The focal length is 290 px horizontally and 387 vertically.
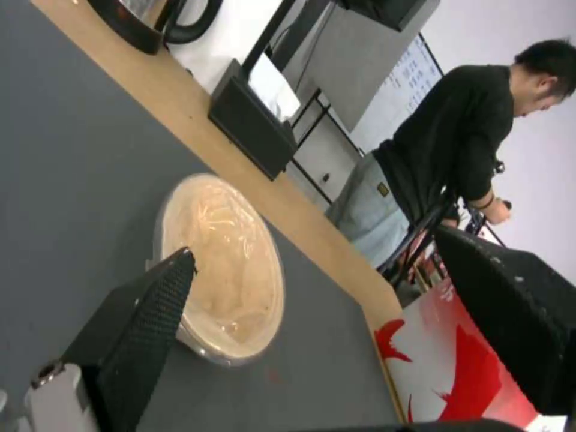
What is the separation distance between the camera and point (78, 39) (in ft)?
1.402

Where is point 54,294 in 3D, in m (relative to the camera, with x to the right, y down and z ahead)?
(-0.175, 0.043, 0.220)

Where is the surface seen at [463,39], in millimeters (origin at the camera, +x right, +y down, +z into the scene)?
(1557, -1178, 2539)

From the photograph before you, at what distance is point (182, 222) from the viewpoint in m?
0.296

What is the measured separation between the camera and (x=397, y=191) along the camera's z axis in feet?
4.189

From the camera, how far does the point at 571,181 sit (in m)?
2.909

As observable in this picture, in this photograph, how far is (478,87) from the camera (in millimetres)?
1110

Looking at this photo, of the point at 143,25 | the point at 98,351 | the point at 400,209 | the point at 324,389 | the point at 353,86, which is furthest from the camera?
the point at 353,86

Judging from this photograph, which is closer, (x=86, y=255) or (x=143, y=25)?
(x=86, y=255)

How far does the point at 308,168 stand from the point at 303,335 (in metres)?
2.583

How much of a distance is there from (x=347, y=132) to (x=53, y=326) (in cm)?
271.9

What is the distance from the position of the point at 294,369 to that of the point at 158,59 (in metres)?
0.531

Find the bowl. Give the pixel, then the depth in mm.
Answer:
(234,264), 355 mm

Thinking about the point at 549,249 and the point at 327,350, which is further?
the point at 549,249

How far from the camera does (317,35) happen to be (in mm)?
1703

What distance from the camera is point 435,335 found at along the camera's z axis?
0.549 m

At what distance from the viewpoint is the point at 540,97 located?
3.688 ft

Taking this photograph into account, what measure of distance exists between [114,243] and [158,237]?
0.069 meters
